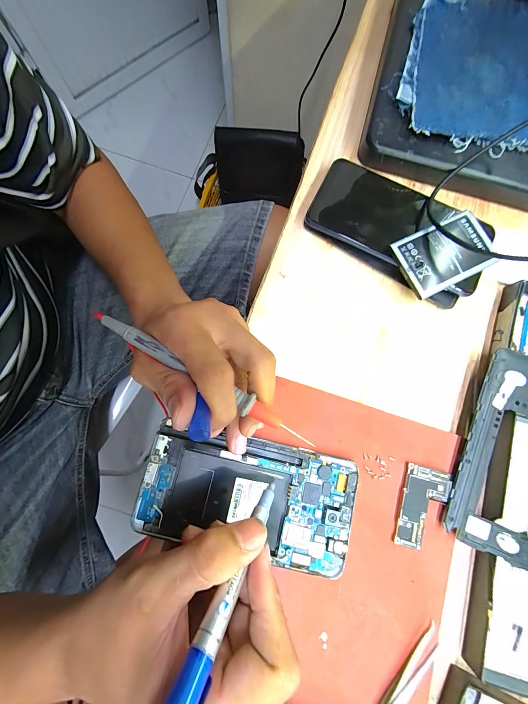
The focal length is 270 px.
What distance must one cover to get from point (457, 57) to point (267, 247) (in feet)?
0.79

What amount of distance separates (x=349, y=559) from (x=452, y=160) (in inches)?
13.06

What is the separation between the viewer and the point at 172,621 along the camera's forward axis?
0.12 meters

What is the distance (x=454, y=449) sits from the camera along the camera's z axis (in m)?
0.20

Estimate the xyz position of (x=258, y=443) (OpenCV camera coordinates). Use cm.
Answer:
(-0.4, 6.6, 19.3)

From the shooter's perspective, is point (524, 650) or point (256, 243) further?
point (256, 243)

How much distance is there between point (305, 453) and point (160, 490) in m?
0.11

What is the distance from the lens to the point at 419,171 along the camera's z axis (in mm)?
240

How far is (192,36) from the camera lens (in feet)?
3.86

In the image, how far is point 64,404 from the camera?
36.8 cm

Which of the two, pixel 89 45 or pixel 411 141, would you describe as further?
pixel 89 45

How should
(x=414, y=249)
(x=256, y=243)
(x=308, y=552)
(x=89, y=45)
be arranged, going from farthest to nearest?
(x=89, y=45) → (x=256, y=243) → (x=414, y=249) → (x=308, y=552)

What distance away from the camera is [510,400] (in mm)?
201

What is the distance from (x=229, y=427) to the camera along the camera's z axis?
0.18 m

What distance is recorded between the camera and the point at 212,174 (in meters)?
0.85

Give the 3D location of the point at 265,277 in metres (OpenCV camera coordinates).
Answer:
(0.002, -0.064, 0.228)

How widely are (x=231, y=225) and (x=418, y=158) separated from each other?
0.653ft

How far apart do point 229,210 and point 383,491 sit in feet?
1.13

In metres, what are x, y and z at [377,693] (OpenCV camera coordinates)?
(0.075, 0.226, 0.175)

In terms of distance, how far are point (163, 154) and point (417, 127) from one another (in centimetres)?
149.4

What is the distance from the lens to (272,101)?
2.564ft

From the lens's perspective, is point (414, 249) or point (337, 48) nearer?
point (414, 249)

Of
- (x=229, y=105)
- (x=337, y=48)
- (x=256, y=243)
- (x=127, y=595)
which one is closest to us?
(x=127, y=595)
